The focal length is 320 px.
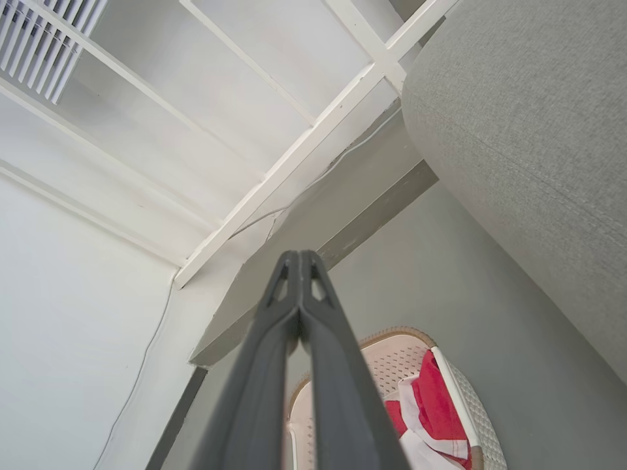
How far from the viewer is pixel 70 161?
82.6 cm

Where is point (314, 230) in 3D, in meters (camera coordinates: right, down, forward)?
(0.002, -0.011, 0.890)

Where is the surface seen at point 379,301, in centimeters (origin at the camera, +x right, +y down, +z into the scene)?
(13.7, 14.0, 68.6)

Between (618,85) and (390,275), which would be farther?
(390,275)

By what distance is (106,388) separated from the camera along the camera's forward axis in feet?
2.843

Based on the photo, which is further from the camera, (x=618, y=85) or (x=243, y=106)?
(x=243, y=106)

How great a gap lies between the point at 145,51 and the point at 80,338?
32.29 inches

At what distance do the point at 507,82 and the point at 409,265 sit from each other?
1.489 feet

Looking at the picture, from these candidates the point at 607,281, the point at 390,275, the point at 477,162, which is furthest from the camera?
the point at 390,275

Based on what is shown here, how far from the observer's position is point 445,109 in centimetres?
33.5

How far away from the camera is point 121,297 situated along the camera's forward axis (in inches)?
35.39

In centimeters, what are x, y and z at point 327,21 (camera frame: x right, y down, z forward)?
(3.8, -57.5, 85.5)

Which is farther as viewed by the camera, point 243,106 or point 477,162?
point 243,106

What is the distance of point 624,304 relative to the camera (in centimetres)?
17.6

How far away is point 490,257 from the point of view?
1.842 feet

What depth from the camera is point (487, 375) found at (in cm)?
46.6

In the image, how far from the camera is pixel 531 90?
241 mm

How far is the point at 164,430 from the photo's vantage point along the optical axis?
967 mm

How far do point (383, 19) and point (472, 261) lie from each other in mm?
728

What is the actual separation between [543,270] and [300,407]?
394 mm

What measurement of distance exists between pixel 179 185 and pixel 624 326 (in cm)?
107.9

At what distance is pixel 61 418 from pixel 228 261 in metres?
0.644

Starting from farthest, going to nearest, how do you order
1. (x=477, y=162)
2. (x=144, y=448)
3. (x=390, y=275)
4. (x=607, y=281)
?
(x=144, y=448) > (x=390, y=275) > (x=477, y=162) > (x=607, y=281)
